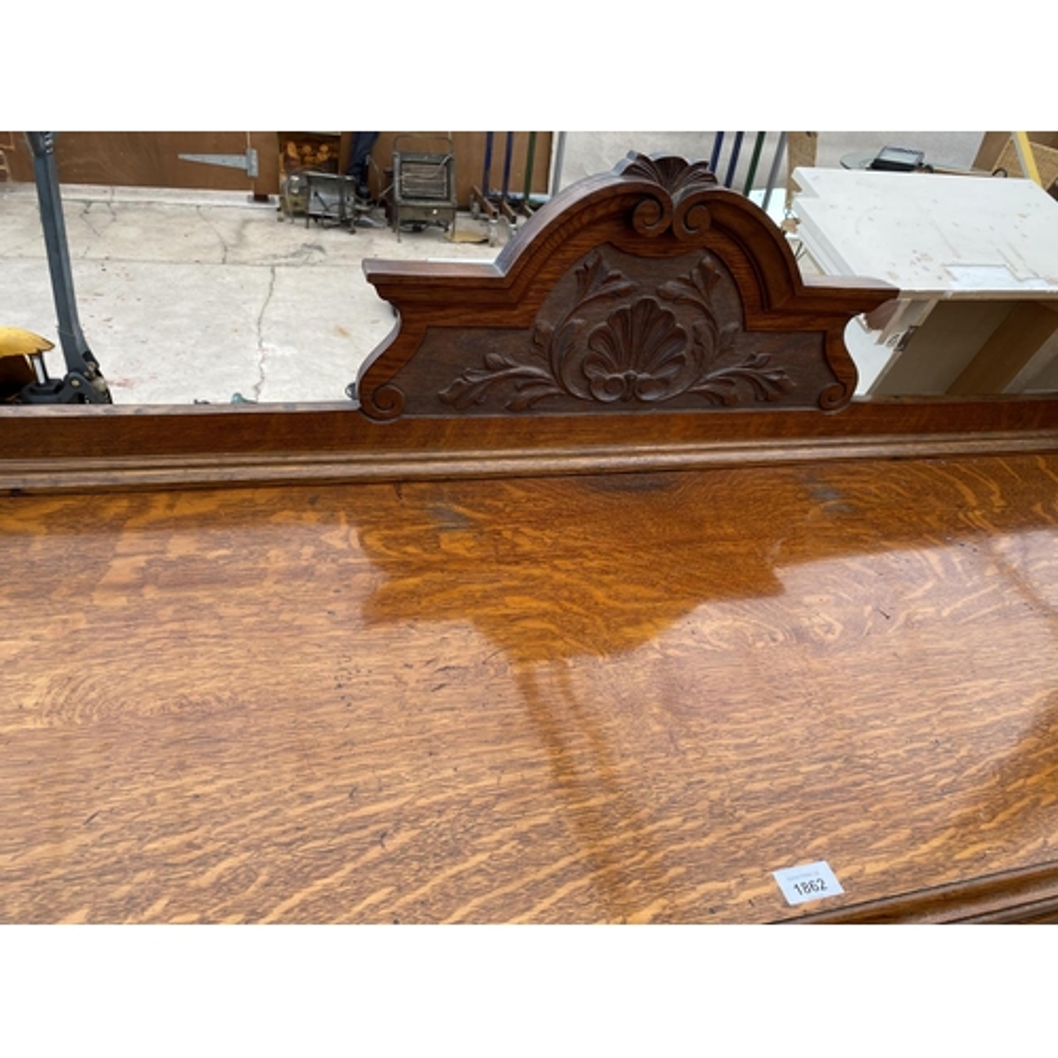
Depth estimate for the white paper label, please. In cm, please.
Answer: roughly 91.8 centimetres
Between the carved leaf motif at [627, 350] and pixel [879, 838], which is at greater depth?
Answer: the carved leaf motif at [627, 350]
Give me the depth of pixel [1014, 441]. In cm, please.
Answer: roughly 133.7 centimetres
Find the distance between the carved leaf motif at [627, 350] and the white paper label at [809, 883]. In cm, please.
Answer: roughly 49.9 centimetres
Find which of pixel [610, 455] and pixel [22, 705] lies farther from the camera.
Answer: pixel [610, 455]
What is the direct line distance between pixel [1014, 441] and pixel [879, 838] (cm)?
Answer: roughly 56.5 centimetres
